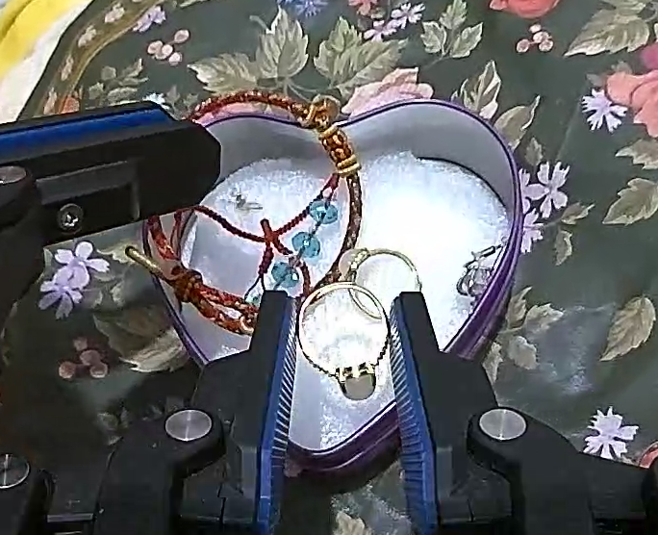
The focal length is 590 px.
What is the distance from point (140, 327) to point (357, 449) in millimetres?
83

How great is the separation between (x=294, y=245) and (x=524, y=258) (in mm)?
67

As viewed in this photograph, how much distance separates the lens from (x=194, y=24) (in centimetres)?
23.0

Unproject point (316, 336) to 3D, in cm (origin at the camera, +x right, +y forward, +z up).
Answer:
(-0.3, 14.6, -1.7)

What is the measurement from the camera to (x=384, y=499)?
0.145m

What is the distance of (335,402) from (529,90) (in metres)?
0.117

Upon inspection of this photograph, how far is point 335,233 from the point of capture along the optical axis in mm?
157

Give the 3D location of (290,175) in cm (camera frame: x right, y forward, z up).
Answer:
(-1.1, 16.9, 2.6)

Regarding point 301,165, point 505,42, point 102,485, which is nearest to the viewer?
point 102,485

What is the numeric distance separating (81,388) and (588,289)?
5.81 inches

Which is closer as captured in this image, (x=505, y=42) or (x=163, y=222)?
(x=163, y=222)

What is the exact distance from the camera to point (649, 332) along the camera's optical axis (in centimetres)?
14.5

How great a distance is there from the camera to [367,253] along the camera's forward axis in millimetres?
154

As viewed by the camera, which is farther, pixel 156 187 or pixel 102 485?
pixel 156 187

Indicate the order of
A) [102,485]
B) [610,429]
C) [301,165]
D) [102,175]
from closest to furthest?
[102,485] → [102,175] → [610,429] → [301,165]

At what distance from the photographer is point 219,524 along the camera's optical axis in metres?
0.070

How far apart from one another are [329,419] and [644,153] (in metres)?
0.114

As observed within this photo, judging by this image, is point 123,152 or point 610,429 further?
point 610,429

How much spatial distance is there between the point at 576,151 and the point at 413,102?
0.053 meters

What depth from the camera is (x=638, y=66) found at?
0.540ft

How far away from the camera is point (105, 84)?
222 mm

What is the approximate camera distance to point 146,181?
108 mm

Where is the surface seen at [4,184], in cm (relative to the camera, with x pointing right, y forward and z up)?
(-5.1, 8.3, 1.1)
